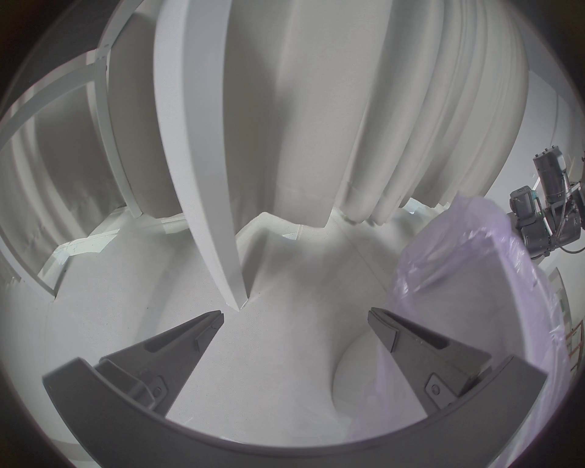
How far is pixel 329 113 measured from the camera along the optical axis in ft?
0.65

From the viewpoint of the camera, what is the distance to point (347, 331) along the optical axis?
22.8cm

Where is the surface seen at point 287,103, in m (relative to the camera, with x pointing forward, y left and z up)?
(0.203, 0.007, 0.206)

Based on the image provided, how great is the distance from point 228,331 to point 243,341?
28 millimetres

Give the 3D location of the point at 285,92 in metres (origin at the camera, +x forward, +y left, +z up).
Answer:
(0.192, 0.010, 0.219)

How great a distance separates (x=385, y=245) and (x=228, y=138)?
433mm

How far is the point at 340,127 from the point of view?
0.21 meters

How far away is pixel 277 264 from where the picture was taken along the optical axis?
0.30 m

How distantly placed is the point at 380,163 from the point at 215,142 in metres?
0.32

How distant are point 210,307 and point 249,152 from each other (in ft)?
0.84

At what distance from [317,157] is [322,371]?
33.7cm

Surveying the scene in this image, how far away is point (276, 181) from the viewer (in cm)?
30.1

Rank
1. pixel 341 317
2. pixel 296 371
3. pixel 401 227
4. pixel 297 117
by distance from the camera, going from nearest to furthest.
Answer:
1. pixel 296 371
2. pixel 297 117
3. pixel 341 317
4. pixel 401 227

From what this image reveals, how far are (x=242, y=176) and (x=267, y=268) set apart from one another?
0.563ft

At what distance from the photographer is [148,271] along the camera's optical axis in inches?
9.27

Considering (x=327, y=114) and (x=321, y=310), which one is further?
(x=321, y=310)

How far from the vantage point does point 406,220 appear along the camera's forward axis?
0.52 metres

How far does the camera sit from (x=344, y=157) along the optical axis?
0.24 m

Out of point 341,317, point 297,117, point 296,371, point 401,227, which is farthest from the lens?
point 401,227

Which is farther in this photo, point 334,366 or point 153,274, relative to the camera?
point 153,274

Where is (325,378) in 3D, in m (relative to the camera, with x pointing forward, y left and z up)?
(0.176, -0.049, -0.209)

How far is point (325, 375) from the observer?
0.586 ft

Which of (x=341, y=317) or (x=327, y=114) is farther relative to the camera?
(x=341, y=317)
